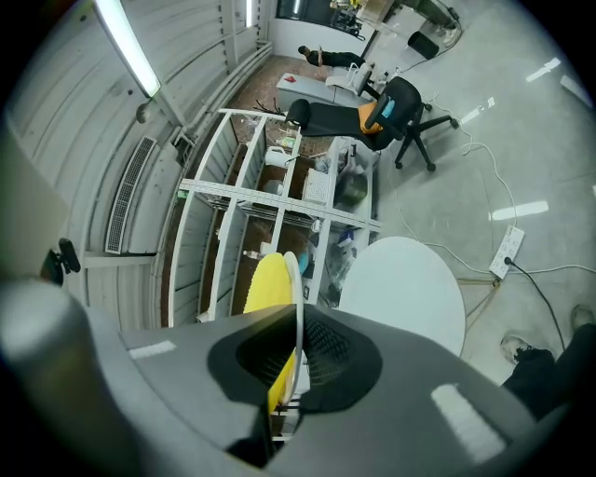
Judge whether point x=354, y=221 lies more than 80 centimeters away from the camera. True or false?
true
Measure how far point x=374, y=294 and point x=354, y=221 are from each other. Reply in plain English.
The 3D distance between point x=374, y=294 and point x=354, y=221 comes to 95 centimeters.
Out of point x=374, y=294 and point x=353, y=306, which one is the farther away? Reply in plain English.
From the camera's viewpoint, the farther of point x=374, y=294 and point x=353, y=306 is point x=353, y=306.
Is point x=234, y=143 nearer to the point the photo was taken from than point x=413, y=132? True or false?
false
From this vantage point, how far off is point x=382, y=183? Reply in plain English.
The distance between the lens and point x=382, y=183 is 136 centimeters.
How far back from the lens is point x=331, y=176? Reply in plain English.
The estimated depth of point x=331, y=176 from the camera is 129 centimeters.
How far apart are point x=234, y=143 and point x=353, y=306 in real space, point to point? Reply in plain English.
Point x=234, y=143 and point x=353, y=306 sit about 217 centimeters from each other.
